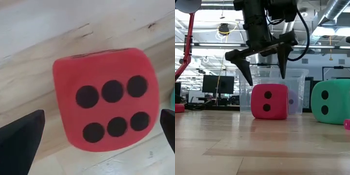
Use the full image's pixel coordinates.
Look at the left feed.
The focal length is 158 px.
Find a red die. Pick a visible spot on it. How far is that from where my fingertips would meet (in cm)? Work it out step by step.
Where the fingertips would meet: at (104, 116), depth ≈ 11.0 cm
Red die: at (105, 99), depth ≈ 11.2 cm
Forward = object depth - fingertip depth = 11.2 - 11.0 = 0.2 cm
Right of the fingertips ≈ 0.0 cm
Down from the fingertips ≈ -1.2 cm
Total distance = √(forward² + right² + down²) = √(0.2² + 0.0² + (-1.2)²) = 1.2 cm
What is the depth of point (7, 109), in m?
0.178
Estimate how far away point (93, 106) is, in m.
0.112
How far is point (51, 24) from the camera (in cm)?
16.6
